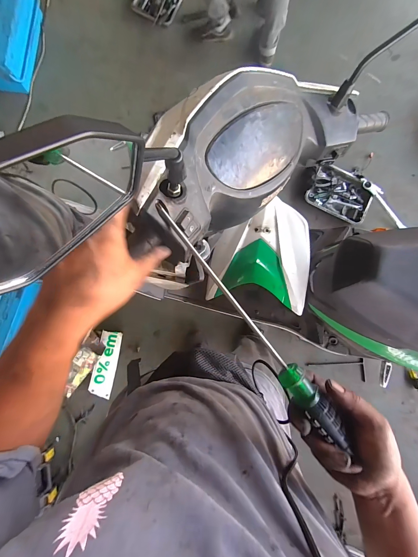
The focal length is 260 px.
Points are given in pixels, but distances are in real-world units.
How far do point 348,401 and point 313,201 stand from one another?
1.37 m

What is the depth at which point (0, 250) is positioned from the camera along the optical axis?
0.29m

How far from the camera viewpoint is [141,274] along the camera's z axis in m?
0.26

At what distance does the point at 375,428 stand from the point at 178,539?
203mm

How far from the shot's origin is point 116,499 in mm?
209

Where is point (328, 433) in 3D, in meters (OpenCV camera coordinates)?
(0.123, 0.160, 0.267)

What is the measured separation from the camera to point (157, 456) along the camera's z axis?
0.28m

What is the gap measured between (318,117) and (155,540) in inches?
21.89

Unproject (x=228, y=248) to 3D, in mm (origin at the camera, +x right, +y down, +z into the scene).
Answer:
(74, -113, 980)

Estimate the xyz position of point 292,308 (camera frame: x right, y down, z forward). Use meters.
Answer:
(0.292, 0.105, 0.911)

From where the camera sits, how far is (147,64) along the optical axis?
1506 mm

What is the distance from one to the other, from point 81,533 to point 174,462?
0.338 feet

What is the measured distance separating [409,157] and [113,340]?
6.415 ft

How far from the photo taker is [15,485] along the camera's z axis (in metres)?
0.26

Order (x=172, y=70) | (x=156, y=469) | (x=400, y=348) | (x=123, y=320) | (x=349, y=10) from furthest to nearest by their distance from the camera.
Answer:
1. (x=349, y=10)
2. (x=172, y=70)
3. (x=123, y=320)
4. (x=400, y=348)
5. (x=156, y=469)

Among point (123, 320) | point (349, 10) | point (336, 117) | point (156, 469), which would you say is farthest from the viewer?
point (349, 10)

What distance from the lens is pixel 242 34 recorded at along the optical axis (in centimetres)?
160.4

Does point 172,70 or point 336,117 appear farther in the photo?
point 172,70

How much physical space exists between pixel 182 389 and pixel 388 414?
1470mm

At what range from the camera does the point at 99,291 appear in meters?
0.22

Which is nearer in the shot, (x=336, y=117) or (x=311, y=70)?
(x=336, y=117)

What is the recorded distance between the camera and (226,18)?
137.6 cm

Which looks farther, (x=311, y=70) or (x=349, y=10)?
(x=349, y=10)
